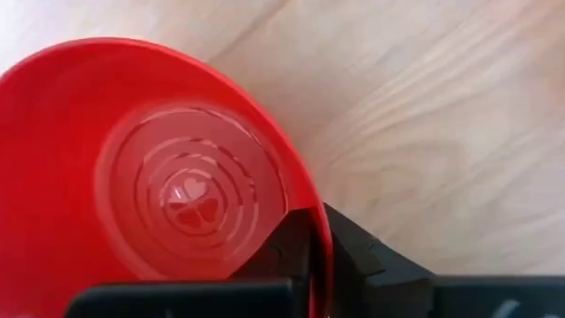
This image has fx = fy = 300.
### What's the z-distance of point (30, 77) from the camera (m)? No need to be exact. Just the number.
0.09

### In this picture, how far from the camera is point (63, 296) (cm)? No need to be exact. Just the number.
11

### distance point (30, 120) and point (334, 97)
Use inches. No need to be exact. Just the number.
4

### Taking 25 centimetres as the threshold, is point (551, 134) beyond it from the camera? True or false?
false

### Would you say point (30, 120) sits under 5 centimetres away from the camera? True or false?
false

